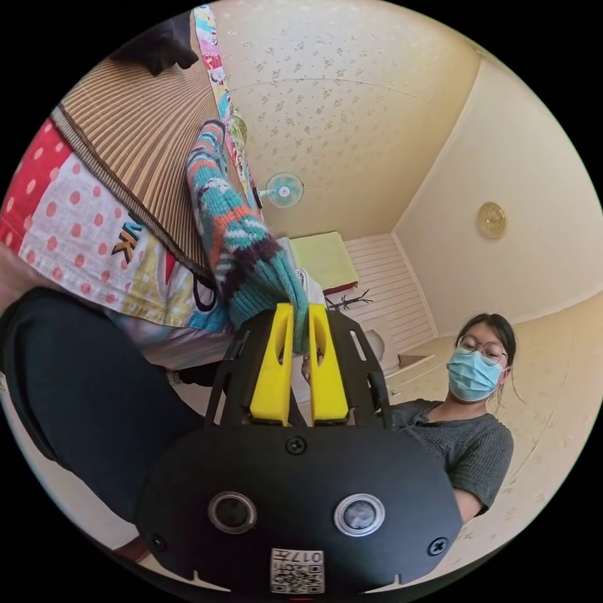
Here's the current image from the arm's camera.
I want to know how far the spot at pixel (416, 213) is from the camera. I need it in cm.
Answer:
268
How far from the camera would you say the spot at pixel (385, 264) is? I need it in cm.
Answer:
349
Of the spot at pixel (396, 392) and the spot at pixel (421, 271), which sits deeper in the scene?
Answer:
spot at pixel (421, 271)
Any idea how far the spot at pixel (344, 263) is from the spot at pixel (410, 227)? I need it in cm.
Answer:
163
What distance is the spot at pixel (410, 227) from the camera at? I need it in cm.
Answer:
300
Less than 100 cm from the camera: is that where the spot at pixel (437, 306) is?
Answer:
no
